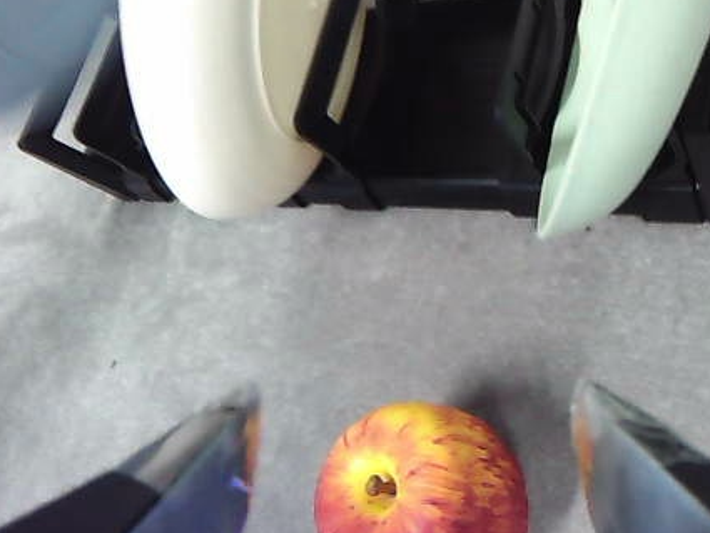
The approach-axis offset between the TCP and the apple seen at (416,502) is 86 mm.
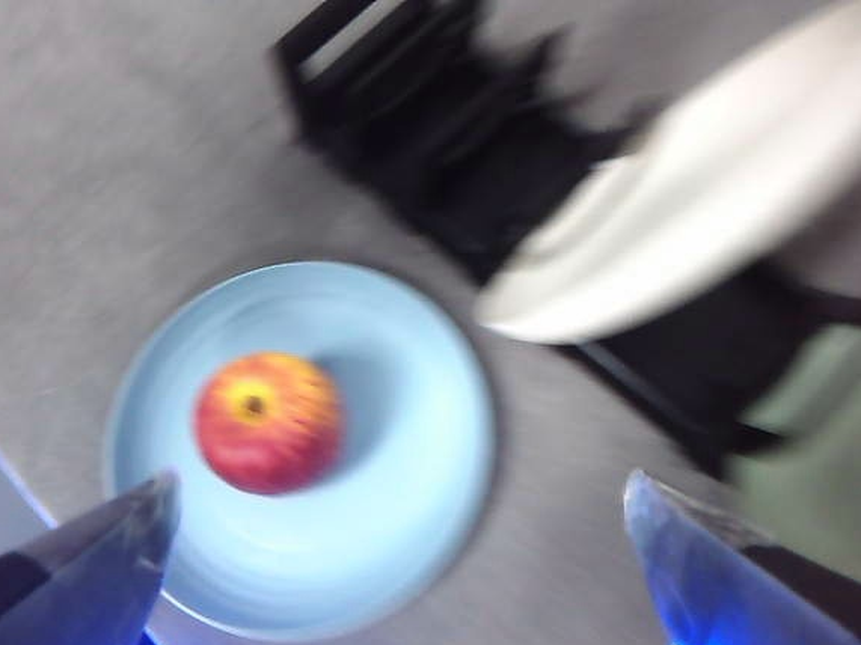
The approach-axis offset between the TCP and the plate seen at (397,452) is 212 mm.
